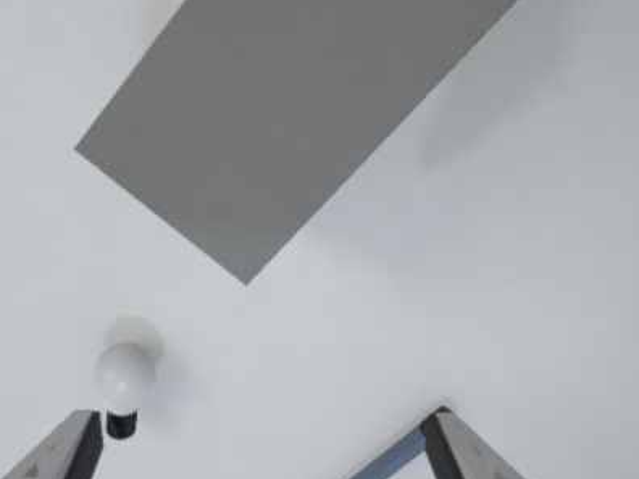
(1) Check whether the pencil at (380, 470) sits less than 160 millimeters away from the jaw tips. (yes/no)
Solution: yes
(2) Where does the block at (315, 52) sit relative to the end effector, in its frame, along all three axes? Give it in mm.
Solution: Should be 11 millimeters to the right, 82 millimeters up and 22 millimeters forward.
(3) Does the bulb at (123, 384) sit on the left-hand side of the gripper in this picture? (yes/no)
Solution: yes
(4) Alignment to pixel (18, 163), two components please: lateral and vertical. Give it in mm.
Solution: Translate 89 millimeters to the left and 40 millimeters up.
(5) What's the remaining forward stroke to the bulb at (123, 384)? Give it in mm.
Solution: Roughly 68 millimeters.
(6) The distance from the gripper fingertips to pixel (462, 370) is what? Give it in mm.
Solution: approx 121 millimeters
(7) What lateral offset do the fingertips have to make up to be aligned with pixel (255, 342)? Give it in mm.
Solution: Roughly 2 millimeters to the left for pixel (255, 342).
